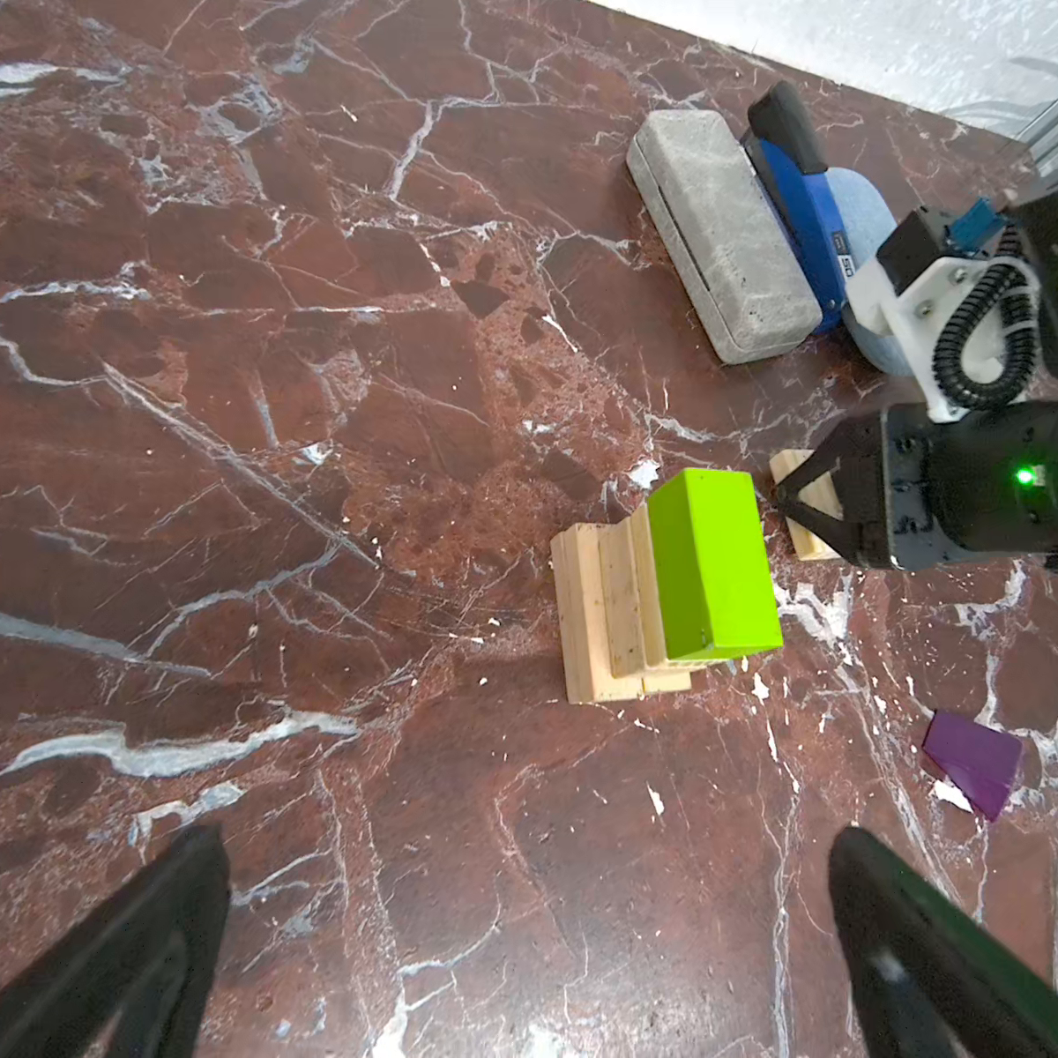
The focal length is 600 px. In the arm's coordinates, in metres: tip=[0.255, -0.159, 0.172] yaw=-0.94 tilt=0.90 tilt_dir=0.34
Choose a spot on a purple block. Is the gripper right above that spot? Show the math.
Purple block: pixel (975, 751)
Going straight down, the gripper lands at: (387, 821)
Gap right in the image ≈ 0.318 m
Gap up in the image ≈ 0.027 m
Image right, in the arm's axes = (cos(yaw), sin(yaw)) = (cos(-0.94), sin(-0.94)) = (0.590, -0.808)
Image up, in the arm's axes = (-sin(yaw), cos(yaw)) = (0.808, 0.590)
Move = gap right * image right + gap up * image up = 0.318 * (0.590, -0.808) + 0.027 * (0.808, 0.590) = (0.209, -0.241) m
New position = tip + move = (0.255, -0.159) + (0.209, -0.241) = (0.464, -0.400) m
Distance to move = sqrt(0.209^2 + (-0.241)^2) = 0.319 m
Lined up (within 0.02 m)? 0.319 >= 0.02, so no
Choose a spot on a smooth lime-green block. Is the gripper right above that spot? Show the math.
Smooth lime-green block: pixel (705, 516)
Going straight down, the gripper lands at: (387, 821)
Gap right in the image ≈ 0.088 m
Gap up in the image ≈ 0.094 m
Image right, in the arm's axes = (cos(yaw), sin(yaw)) = (cos(-0.94), sin(-0.94)) = (0.590, -0.808)
Image up, in the arm's axes = (-sin(yaw), cos(yaw)) = (0.808, 0.590)
Move = gap right * image right + gap up * image up = 0.088 * (0.590, -0.808) + 0.094 * (0.808, 0.590) = (0.128, -0.016) m
New position = tip + move = (0.255, -0.159) + (0.128, -0.016) = (0.383, -0.175) m
Distance to move = sqrt(0.128^2 + (-0.016)^2) = 0.129 m
Lined up (within 0.02 m)? 0.129 >= 0.02, so no
